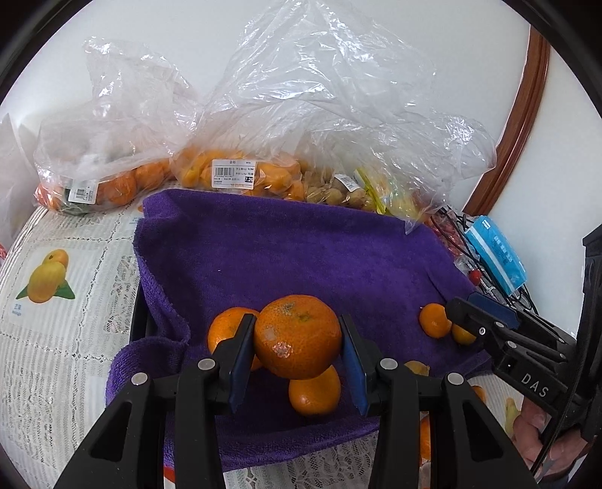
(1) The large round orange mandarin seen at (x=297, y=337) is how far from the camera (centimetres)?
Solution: About 9.2 cm
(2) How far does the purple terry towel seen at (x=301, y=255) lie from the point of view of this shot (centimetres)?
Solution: About 22.9 cm
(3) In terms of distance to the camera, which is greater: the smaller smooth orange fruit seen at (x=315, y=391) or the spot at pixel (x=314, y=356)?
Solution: The smaller smooth orange fruit seen at (x=315, y=391)
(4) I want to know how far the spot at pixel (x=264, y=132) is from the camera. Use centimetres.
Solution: About 22.0 cm
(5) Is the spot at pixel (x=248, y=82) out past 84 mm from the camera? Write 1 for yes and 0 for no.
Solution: 1
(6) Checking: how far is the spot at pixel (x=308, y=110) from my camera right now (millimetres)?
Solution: About 198 mm
